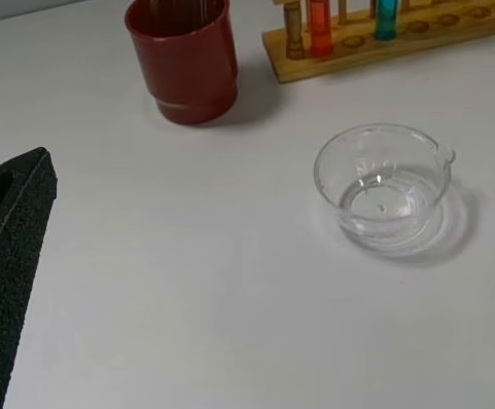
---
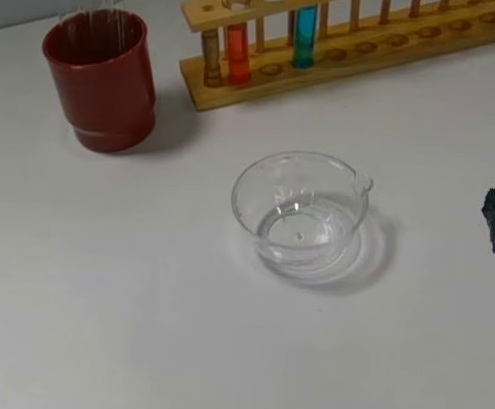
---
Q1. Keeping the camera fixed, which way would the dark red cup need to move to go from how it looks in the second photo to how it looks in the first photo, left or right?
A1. right

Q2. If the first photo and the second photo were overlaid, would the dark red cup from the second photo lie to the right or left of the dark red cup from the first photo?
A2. left

